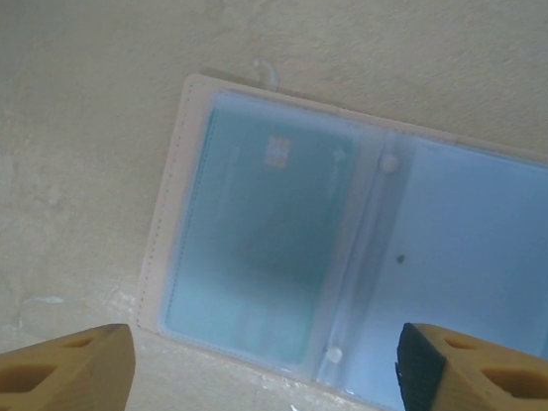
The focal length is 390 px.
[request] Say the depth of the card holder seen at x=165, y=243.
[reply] 15.5 cm
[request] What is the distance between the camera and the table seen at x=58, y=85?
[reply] 16.4 cm
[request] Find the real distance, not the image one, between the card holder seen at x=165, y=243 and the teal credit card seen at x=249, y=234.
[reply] 3.5 cm
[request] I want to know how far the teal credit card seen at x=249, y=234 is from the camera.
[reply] 14.8 cm
